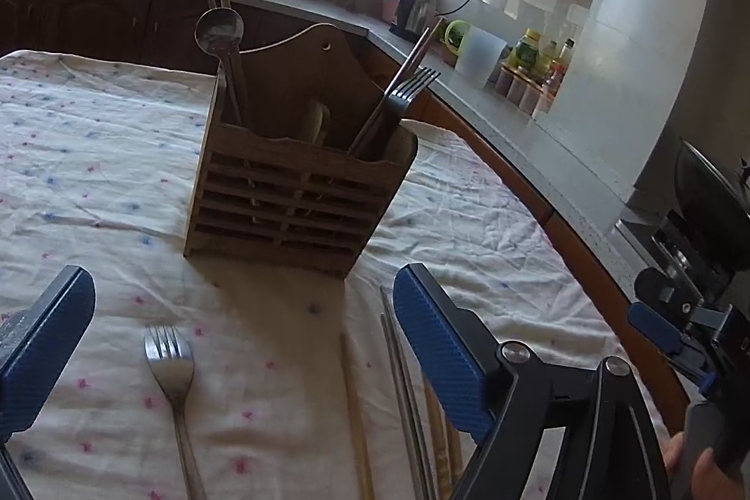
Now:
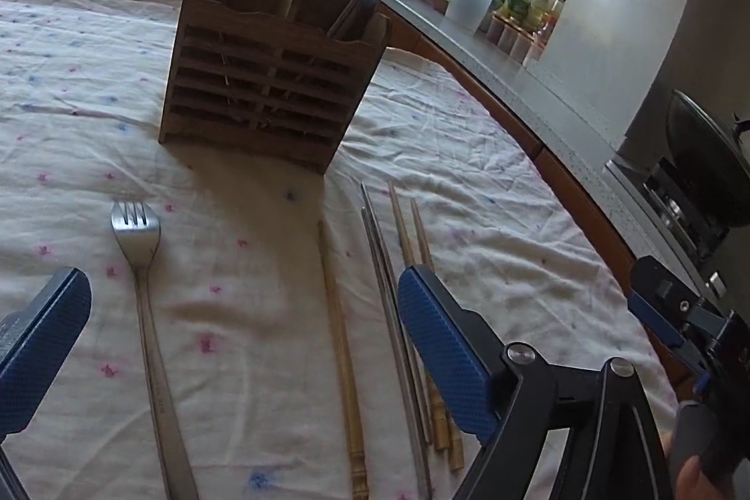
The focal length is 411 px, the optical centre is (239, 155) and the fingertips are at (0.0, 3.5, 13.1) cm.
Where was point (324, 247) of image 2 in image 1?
[346, 361]
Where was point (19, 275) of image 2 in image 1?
[60, 410]
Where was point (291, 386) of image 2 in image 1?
[317, 496]
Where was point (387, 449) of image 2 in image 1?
out of view
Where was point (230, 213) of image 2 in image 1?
[257, 333]
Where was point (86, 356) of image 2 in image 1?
[132, 484]
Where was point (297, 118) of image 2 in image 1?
[321, 233]
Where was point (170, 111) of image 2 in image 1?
[196, 229]
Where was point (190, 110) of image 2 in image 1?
[216, 229]
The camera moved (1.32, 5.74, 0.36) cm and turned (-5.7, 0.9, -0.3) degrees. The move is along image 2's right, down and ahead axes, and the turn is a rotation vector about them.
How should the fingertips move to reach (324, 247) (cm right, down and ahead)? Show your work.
Same point in image 1: (346, 361)
Lens distortion: too large to triangulate
Depth ≈ 26.5 cm
Right of the camera ≈ 5.7 cm
Down from the camera ≈ 6.1 cm
From the fingertips = (right, down, depth) − fingertips = (5.7, 6.1, 26.5) − (0.0, 3.5, 13.1) = (5.7, 2.6, 13.4) cm
Between the fingers? no
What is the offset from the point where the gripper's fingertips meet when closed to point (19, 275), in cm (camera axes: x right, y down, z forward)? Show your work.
Same point in image 1: (60, 410)
Lens distortion: too large to triangulate
Depth ≈ 18.4 cm
Right of the camera ≈ -11.4 cm
Down from the camera ≈ 6.2 cm
From the fingertips = (right, down, depth) − fingertips = (-11.4, 6.2, 18.4) − (0.0, 3.5, 13.1) = (-11.4, 2.7, 5.3) cm
Between the fingers? no
